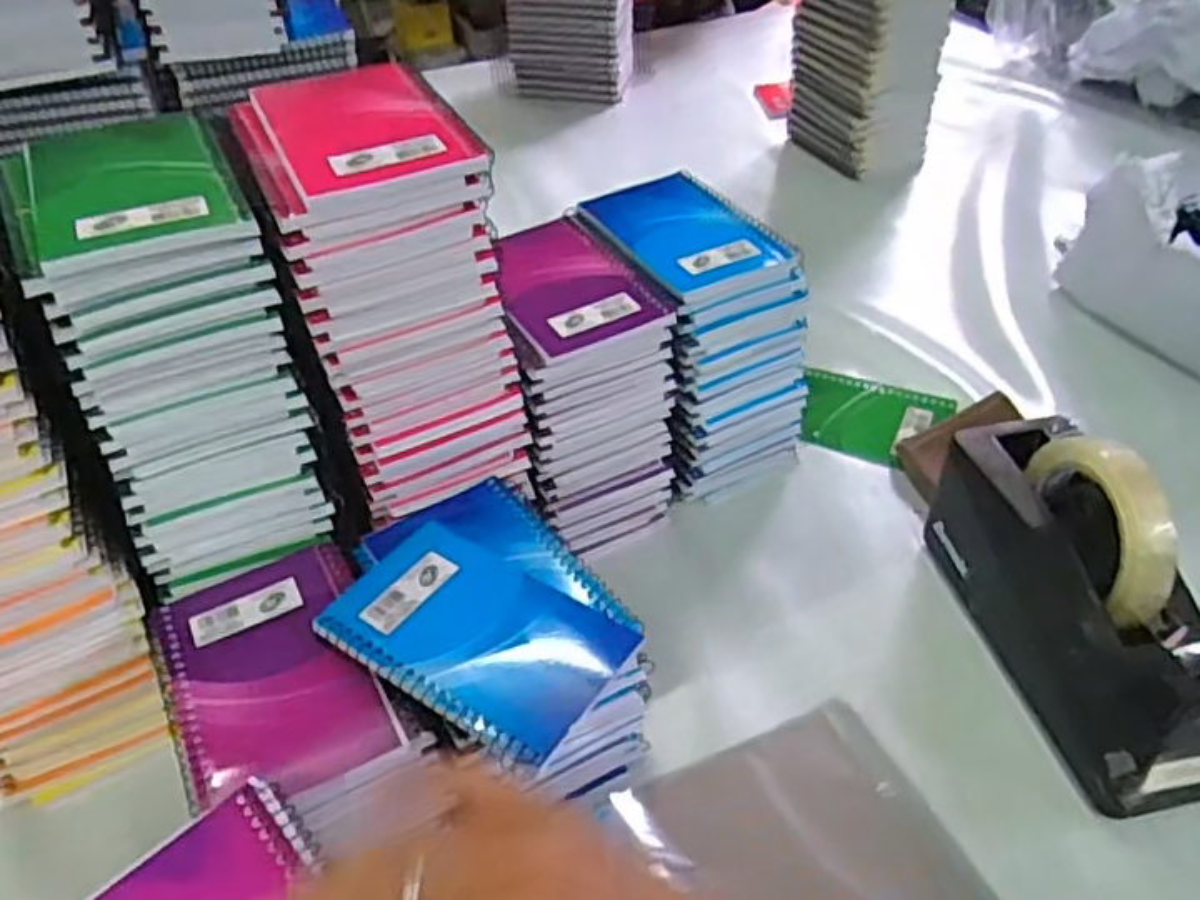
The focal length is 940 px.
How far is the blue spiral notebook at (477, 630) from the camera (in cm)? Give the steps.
Endpoints: (358, 578), (596, 711)
Real span ≈ 12.3 cm
Span in pixels = √((596 − 358)² + (711 − 578)²) = 273 px
Distance from the camera = focal length × real span / span in pixels = 940 × 12.3 / 273 = 42.4 cm
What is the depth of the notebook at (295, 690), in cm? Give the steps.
Endpoints: (236, 576), (309, 789)
Real span ≈ 10.1 cm
Span in pixels = √((309 − 236)² + (789 − 576)²) = 225 px
Distance from the camera = focal length × real span / span in pixels = 940 × 10.1 / 225 = 42.2 cm
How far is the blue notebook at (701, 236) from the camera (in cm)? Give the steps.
Endpoints: (576, 209), (799, 272)
Real span ≈ 14.6 cm
Span in pixels = √((799 − 576)² + (272 − 209)²) = 232 px
Distance from the camera = focal length × real span / span in pixels = 940 × 14.6 / 232 = 59.2 cm
